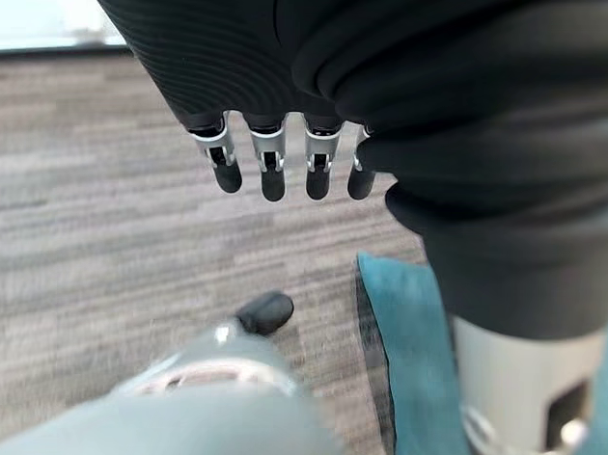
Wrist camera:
Estimate how far the point at (330, 399) lies from the point at (508, 376) in the physical scene.
about 53.7 cm
Estimate how far the point at (221, 29) lies from the point at (96, 165) in the physical scene.
about 67.5 cm
Estimate how far the point at (324, 106) lies from the point at (450, 323) in the physical scene.
about 7.9 cm
What distance separates the point at (221, 29) from the camera?
about 7.3 cm
